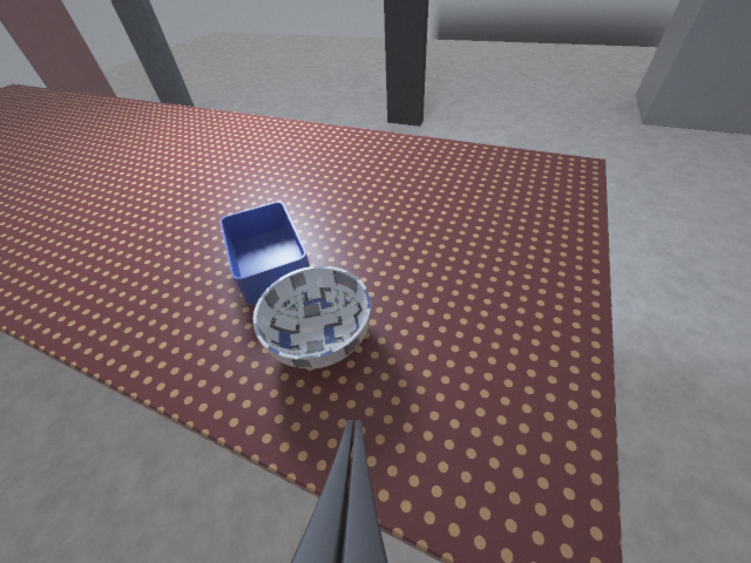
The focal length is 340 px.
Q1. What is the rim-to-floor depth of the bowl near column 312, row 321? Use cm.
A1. 5.3 centimetres

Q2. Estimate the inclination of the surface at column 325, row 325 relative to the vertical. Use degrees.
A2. 90°

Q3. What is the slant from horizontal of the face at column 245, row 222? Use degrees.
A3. 90°

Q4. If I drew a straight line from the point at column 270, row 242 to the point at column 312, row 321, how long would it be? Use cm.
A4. 18.6 centimetres

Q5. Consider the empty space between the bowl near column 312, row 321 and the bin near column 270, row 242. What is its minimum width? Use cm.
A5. 2.4 centimetres

